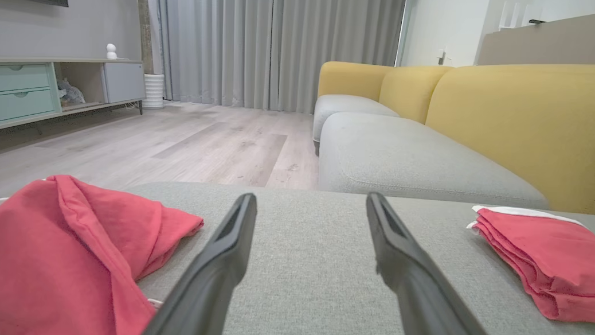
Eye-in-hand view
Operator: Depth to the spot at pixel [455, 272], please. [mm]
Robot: 288 millimeters
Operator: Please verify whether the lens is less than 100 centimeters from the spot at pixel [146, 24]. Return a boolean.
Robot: false
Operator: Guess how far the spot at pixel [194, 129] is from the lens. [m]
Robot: 2.362 meters
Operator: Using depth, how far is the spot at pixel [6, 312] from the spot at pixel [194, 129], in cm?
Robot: 231.4 centimeters
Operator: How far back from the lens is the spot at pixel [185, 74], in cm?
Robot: 364.2 centimeters
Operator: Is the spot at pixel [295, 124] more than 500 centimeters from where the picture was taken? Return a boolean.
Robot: false
